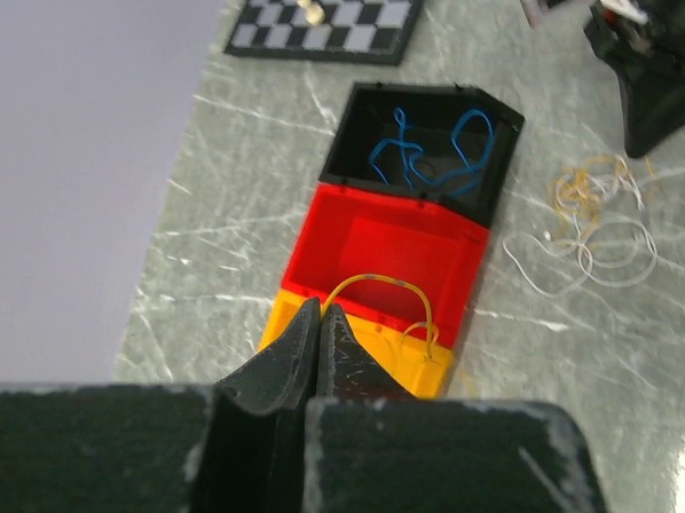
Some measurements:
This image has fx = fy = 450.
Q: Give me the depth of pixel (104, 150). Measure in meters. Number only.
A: 0.634
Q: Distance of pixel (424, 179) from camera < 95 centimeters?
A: yes
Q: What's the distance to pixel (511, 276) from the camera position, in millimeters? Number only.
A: 442
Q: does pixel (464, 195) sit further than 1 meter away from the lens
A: no
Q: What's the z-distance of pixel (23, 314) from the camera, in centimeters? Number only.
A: 56.7
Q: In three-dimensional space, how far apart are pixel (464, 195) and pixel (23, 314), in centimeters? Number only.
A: 56.3
